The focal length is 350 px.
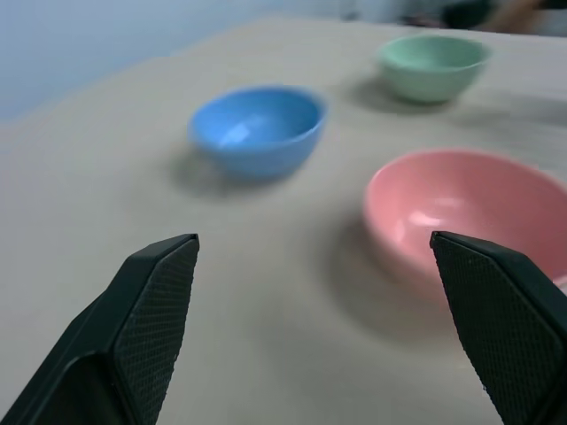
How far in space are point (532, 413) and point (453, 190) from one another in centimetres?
25.0

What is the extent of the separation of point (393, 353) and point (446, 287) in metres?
0.135

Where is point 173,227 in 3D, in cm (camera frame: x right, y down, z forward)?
(-10.2, 1.3, 32.3)

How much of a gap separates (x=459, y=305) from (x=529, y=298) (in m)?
0.026

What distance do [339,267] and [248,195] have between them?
0.125 meters

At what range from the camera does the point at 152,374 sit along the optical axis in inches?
2.68

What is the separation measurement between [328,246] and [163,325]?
21.6 centimetres

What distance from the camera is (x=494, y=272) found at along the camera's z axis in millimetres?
72

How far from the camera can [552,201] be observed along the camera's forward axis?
236 millimetres

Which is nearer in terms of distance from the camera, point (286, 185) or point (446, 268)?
point (446, 268)

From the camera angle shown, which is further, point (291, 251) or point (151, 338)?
point (291, 251)

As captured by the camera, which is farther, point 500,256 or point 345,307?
point 345,307

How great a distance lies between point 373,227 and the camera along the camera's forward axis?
220mm

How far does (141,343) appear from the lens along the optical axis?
2.52 inches

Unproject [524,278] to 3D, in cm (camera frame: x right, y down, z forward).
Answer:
(4.6, 1.2, 6.7)

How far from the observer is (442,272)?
0.315 feet

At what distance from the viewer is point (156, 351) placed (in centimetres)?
7.0

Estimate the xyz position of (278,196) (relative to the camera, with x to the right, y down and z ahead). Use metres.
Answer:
(-0.005, -0.018, 0.337)

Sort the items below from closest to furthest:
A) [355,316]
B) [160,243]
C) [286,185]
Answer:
1. [160,243]
2. [355,316]
3. [286,185]

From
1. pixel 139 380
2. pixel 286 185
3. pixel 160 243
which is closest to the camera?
pixel 139 380

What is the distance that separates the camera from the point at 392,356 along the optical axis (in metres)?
0.209

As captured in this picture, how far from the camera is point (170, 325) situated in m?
0.078

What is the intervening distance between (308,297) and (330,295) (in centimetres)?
1.6
